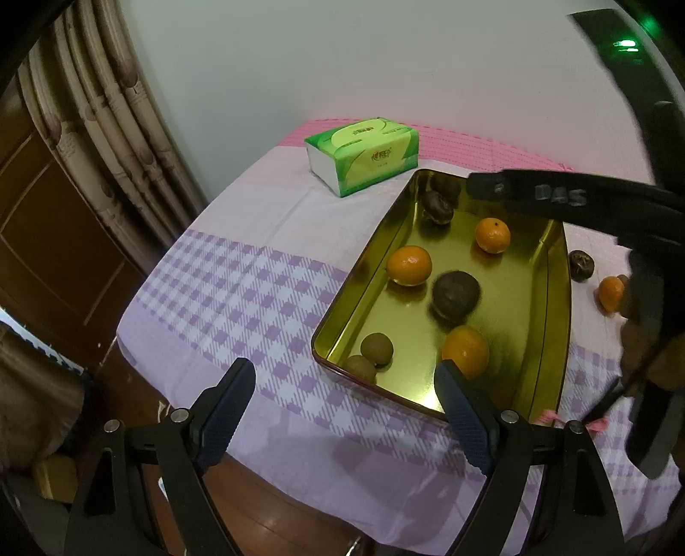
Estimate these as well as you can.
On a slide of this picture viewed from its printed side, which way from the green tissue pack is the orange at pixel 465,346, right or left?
Right.
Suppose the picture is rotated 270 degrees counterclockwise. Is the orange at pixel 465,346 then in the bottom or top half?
Bottom.
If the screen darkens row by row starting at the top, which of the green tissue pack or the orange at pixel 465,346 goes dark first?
The green tissue pack.
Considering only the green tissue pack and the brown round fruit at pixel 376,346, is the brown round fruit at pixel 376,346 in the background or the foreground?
The foreground.
